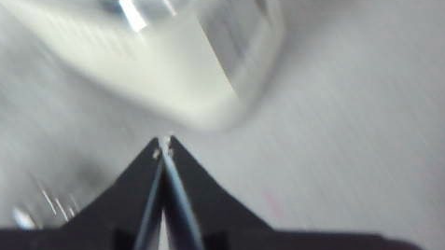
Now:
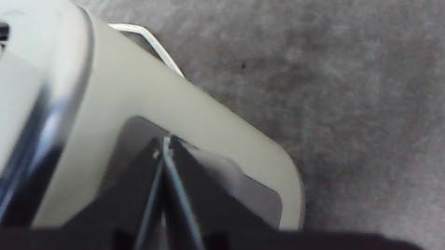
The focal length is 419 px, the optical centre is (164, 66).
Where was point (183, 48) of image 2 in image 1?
out of view
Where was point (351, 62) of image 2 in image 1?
out of view
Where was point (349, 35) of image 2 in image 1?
out of view
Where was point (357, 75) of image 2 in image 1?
out of view
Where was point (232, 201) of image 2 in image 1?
on the gripper
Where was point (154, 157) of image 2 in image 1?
on the gripper
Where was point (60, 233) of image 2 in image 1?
on the gripper
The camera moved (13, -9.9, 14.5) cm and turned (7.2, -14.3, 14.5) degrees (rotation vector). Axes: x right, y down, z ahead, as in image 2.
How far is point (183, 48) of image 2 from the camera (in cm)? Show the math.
In image 1: out of view, so can't triangulate
Depth by eye: about 38.7 cm
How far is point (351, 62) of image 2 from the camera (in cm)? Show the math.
In image 1: out of view, so can't triangulate
Depth by eye: about 26.9 cm
